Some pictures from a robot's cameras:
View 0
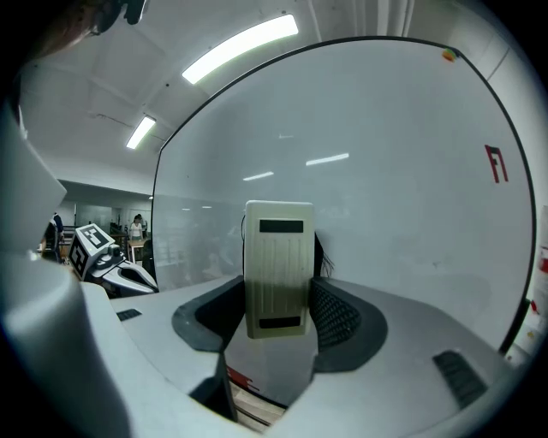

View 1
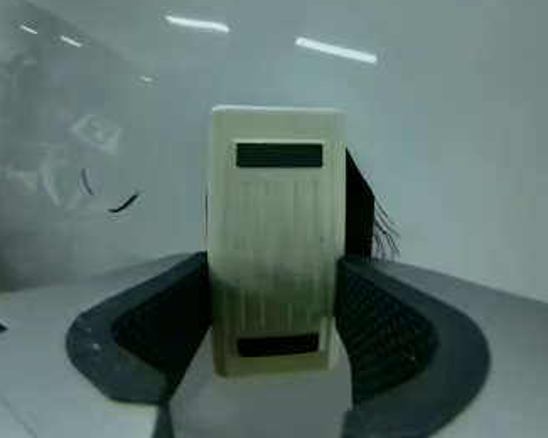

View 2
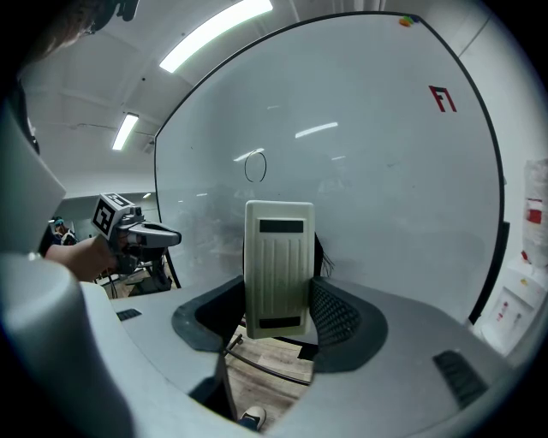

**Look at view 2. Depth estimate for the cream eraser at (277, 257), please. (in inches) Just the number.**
3.6

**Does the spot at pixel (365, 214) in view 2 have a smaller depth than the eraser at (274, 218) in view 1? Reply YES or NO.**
NO

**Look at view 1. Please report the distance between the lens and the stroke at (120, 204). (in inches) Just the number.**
5.8

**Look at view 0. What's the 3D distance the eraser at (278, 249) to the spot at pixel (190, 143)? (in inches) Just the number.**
17.6

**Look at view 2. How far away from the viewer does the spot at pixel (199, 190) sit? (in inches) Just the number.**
14.2

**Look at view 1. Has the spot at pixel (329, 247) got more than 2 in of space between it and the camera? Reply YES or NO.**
YES

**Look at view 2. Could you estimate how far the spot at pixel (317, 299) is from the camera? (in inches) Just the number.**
3.1

